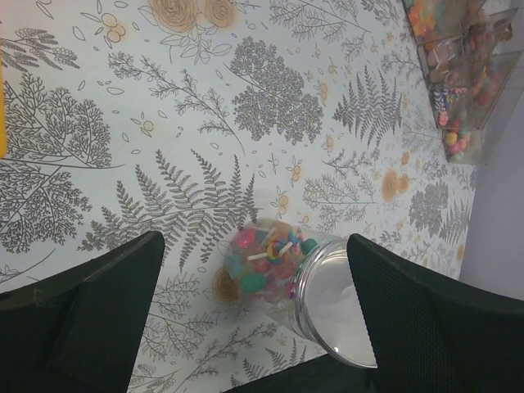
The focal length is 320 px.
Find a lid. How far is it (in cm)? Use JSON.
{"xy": [330, 296], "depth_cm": 21.7}
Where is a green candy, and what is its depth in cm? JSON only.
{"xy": [254, 282], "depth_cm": 26.0}
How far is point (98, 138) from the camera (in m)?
0.217
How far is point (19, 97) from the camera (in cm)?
18.7
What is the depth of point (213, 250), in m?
0.289
